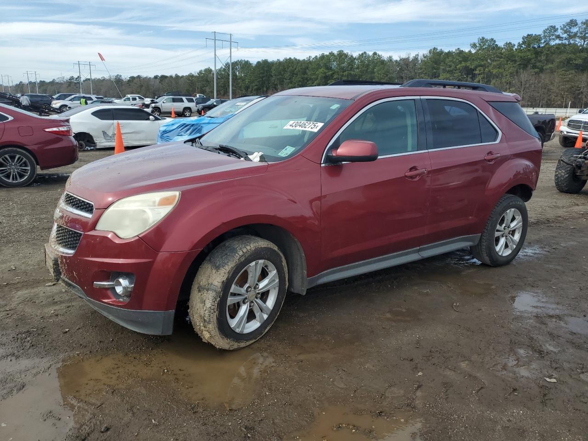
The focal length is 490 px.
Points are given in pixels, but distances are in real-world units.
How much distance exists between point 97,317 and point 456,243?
10.8 feet

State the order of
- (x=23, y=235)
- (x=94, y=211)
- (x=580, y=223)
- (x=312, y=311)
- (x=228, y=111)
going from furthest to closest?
(x=228, y=111)
(x=580, y=223)
(x=23, y=235)
(x=312, y=311)
(x=94, y=211)

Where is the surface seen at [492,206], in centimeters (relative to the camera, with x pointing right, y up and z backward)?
(198, 14, -486)

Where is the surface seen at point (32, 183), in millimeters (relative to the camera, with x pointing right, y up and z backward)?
(-4982, 714, -9289)

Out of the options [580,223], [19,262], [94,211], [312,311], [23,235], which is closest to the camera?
[94,211]

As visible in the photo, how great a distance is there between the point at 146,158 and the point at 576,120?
17.8 metres

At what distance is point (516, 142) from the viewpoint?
5023 millimetres

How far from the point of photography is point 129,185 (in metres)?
3.05

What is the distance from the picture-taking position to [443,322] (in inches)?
154

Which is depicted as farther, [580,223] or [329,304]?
[580,223]

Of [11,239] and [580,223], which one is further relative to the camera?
[580,223]

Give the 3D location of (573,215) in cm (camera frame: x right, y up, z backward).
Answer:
(446, 8, -777)

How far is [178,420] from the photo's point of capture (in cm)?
263

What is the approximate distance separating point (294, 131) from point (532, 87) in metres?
74.9

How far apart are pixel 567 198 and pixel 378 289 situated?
659 cm

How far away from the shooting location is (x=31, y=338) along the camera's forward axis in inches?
135

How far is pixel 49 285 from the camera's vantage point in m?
4.31

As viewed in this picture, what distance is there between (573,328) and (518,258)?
70.4 inches

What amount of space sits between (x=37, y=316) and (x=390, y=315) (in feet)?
9.06

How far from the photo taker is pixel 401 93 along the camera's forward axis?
13.8 ft

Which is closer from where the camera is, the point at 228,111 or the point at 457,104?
the point at 457,104

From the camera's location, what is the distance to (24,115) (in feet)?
28.5

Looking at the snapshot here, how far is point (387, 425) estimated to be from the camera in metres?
2.65
